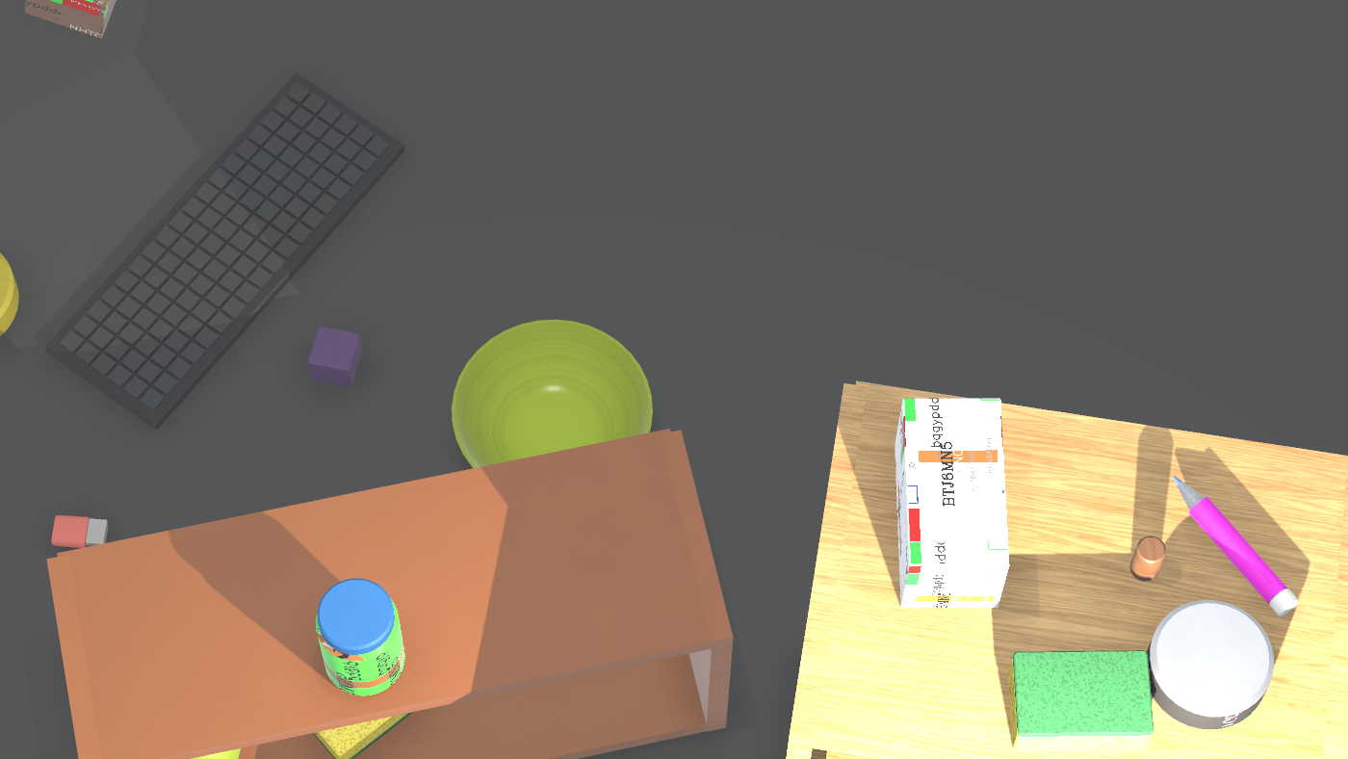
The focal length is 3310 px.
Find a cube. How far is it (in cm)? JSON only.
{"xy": [335, 356], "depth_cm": 295.7}
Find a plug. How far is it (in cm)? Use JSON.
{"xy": [78, 532], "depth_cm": 290.8}
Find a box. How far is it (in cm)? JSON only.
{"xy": [951, 503], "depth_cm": 225.4}
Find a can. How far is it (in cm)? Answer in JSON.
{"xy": [1209, 665], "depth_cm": 225.5}
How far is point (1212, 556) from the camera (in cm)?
232.6
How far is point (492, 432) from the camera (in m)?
2.957
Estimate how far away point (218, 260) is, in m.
3.023
